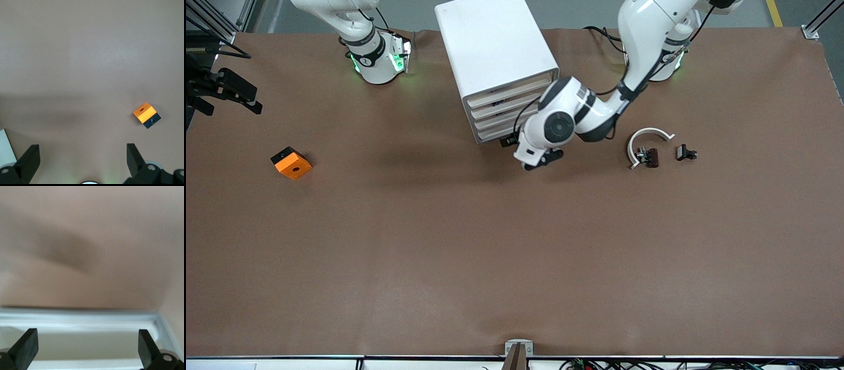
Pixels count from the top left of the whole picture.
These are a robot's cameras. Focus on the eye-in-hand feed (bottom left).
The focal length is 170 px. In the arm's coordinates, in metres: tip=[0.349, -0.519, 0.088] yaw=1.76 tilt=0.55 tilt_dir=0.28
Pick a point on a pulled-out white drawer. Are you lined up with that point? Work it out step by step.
Pulled-out white drawer: pixel (75, 315)
Spot straight below the gripper: (87, 276)
Offset right in the image ~ -0.024 m
Offset up in the image ~ -0.070 m
Image right, in the arm's axes = (cos(yaw), sin(yaw)) = (cos(1.76), sin(1.76)) = (-0.188, 0.982)
Image up, in the arm's axes = (-sin(yaw), cos(yaw)) = (-0.982, -0.188)
Move = offset right * image right + offset up * image up = -0.024 * (-0.188, 0.982) + (-0.070) * (-0.982, -0.188) = (0.073, -0.010) m
Goal = tip + move = (0.349, -0.519) + (0.073, -0.010) = (0.422, -0.529) m
Length of the move = sqrt(0.073**2 + (-0.010)**2) = 0.074 m
Lined up (within 0.02 m)? 0.074 >= 0.02, so no
